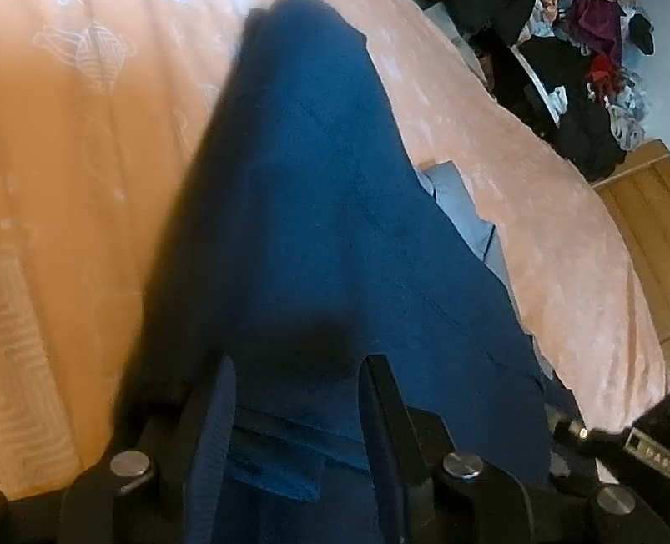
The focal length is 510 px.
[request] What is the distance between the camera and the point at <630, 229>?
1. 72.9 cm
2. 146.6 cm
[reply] 2
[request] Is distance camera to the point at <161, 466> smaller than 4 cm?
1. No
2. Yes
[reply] 1
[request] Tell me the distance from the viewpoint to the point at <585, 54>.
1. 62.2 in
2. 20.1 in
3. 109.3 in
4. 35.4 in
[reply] 1
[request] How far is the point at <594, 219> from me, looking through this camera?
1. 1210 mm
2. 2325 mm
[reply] 1
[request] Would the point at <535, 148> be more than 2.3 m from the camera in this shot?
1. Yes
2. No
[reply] 2
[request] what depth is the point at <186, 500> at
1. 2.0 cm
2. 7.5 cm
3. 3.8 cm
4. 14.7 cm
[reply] 2
